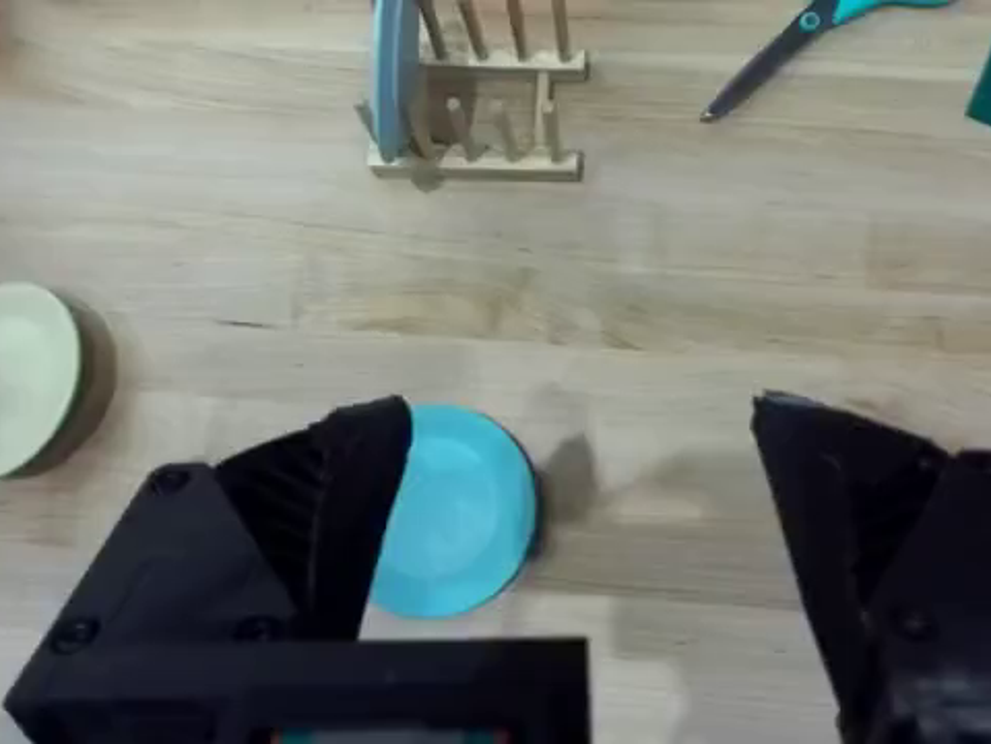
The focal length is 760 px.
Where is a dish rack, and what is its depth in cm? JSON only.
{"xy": [486, 104], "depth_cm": 46.5}
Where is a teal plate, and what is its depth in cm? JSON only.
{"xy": [449, 509], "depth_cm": 41.5}
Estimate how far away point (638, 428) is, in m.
0.426
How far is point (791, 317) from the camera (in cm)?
43.5
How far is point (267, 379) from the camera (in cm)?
44.1
